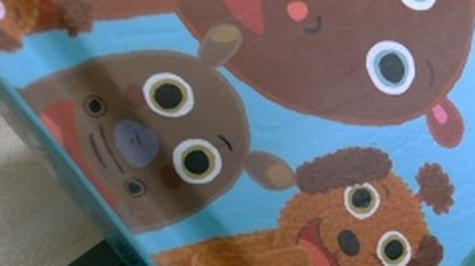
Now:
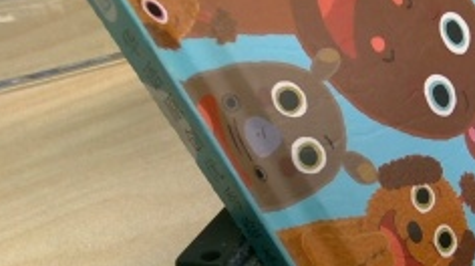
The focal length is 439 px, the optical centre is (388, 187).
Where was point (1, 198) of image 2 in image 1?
out of view
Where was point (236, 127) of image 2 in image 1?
moved
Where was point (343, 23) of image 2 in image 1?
moved
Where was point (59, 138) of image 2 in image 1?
out of view
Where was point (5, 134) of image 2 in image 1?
out of view
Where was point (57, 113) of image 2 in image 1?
out of view
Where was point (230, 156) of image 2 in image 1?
moved
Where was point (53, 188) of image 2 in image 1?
out of view
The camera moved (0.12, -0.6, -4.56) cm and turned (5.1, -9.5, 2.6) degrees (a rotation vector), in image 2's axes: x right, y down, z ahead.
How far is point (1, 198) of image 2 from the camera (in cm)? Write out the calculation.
In image 1: out of view, so can't triangulate
Estimated depth ≈ 13.7 cm
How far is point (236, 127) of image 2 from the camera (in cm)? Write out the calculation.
In image 1: it moved, so can't triangulate
Estimated depth ≈ 6.7 cm
